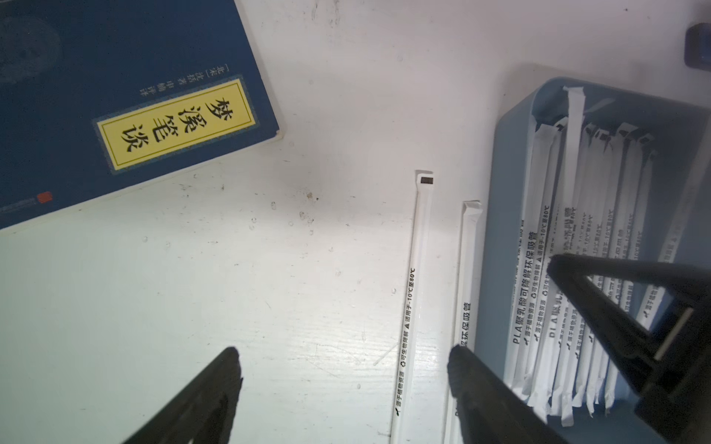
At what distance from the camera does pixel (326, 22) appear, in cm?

18.6 centimetres

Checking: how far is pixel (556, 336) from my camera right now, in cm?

21.5 centimetres

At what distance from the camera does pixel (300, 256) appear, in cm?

18.8 centimetres

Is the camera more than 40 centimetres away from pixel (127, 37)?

No

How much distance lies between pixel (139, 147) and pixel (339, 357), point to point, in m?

0.196 metres

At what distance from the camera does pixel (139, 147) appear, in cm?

16.0 centimetres

